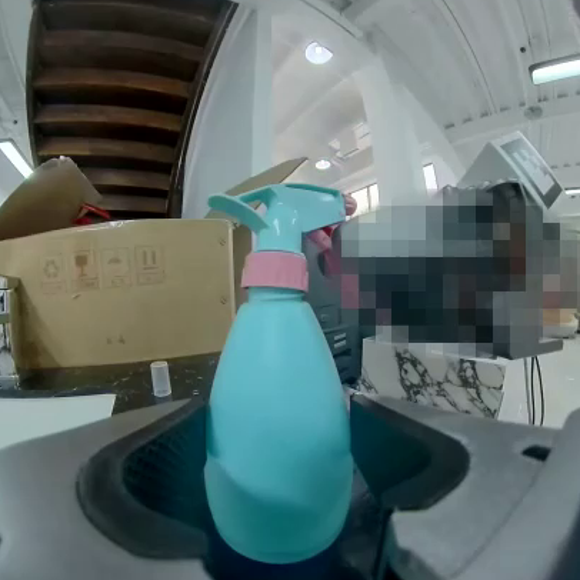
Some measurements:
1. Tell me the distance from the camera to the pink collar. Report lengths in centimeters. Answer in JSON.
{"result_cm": 8.1}
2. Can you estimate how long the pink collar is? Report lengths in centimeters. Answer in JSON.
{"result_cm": 2.6}
